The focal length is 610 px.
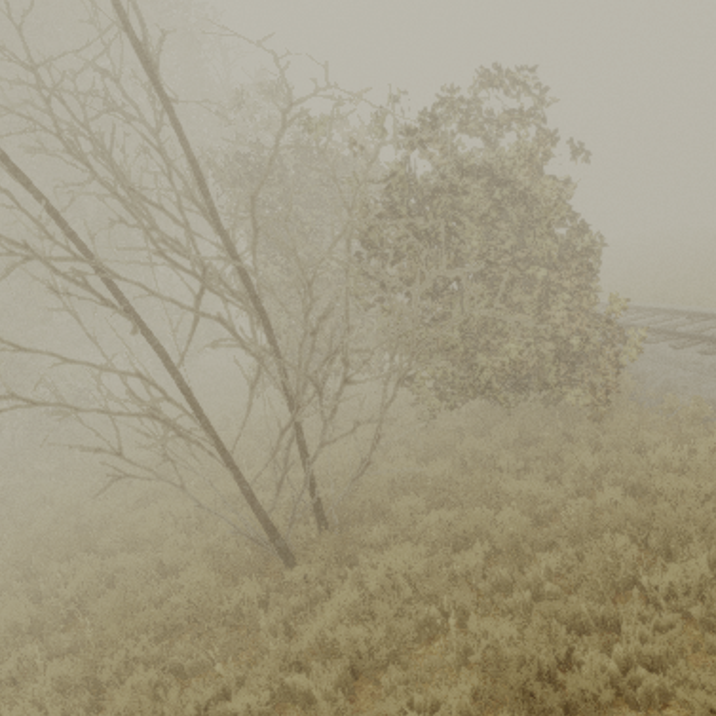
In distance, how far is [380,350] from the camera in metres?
14.6

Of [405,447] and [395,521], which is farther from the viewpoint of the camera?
[405,447]

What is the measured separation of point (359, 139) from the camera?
14154 mm

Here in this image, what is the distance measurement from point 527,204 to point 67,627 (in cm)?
882

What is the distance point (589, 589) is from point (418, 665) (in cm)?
181

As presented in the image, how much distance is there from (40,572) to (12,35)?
1613 cm

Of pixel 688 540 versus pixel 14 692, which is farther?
pixel 14 692

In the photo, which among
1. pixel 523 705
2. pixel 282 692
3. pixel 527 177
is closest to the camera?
pixel 523 705

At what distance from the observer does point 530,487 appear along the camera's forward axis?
7715 mm

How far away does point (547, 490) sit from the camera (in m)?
7.98

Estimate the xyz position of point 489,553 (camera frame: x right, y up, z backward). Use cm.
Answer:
(163, -240, -709)

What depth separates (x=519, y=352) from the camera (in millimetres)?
8875

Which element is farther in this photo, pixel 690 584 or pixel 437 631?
pixel 437 631

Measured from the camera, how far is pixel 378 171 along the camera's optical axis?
16.2 metres

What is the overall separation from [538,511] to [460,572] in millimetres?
1347

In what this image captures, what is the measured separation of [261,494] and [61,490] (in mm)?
5201

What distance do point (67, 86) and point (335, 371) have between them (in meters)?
13.0

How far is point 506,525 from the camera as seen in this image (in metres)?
7.22

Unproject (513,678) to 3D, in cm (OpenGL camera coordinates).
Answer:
(120, -246, -432)

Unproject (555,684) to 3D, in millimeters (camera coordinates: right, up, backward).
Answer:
(1687, -2781, -4744)

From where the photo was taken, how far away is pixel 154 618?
688 cm

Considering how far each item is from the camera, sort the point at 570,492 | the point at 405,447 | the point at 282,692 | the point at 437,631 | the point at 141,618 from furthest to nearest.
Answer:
the point at 405,447
the point at 570,492
the point at 141,618
the point at 437,631
the point at 282,692

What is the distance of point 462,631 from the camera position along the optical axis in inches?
233
